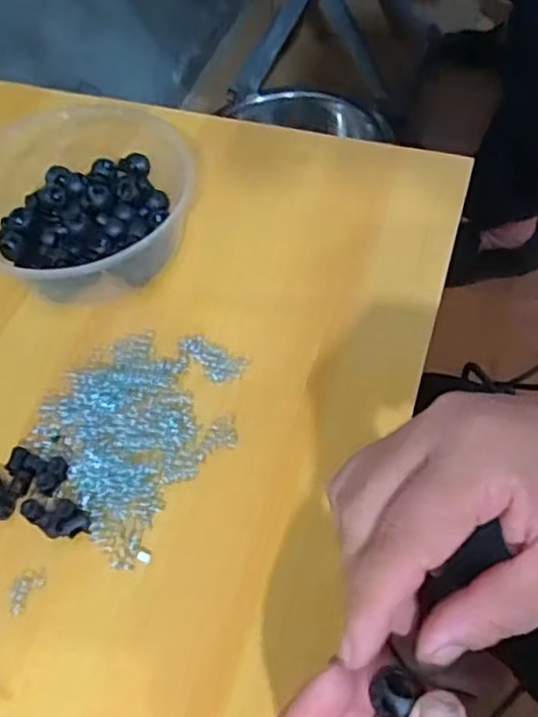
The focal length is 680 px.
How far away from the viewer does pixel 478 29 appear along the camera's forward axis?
130.0cm

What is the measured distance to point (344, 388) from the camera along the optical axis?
0.381m

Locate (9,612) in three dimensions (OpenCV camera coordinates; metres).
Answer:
(-0.122, 0.120, 0.326)

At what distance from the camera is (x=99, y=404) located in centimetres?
37.5

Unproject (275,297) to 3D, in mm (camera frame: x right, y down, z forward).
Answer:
(4, -37, 417)

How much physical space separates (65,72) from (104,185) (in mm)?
602

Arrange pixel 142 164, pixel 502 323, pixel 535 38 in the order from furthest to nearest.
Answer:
pixel 502 323 > pixel 535 38 > pixel 142 164

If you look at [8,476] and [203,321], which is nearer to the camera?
[8,476]

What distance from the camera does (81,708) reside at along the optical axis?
301mm

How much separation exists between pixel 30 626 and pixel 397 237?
12.11 inches

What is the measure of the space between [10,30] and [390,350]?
0.703 m

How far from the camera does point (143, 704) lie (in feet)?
0.986

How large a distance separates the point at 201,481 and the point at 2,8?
0.720 meters

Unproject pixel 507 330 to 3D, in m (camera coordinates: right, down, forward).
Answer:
(0.339, -0.040, 0.959)

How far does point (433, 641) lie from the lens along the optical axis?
0.710 feet

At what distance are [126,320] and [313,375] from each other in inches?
4.71

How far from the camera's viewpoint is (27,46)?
2.861ft

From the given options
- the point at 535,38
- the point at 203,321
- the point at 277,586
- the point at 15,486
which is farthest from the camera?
the point at 535,38

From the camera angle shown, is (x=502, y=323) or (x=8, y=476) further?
(x=502, y=323)

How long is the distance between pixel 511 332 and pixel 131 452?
73.4 cm

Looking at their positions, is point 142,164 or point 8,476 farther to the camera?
point 142,164

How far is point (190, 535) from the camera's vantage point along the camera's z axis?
1.112ft

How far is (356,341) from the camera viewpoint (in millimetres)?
400
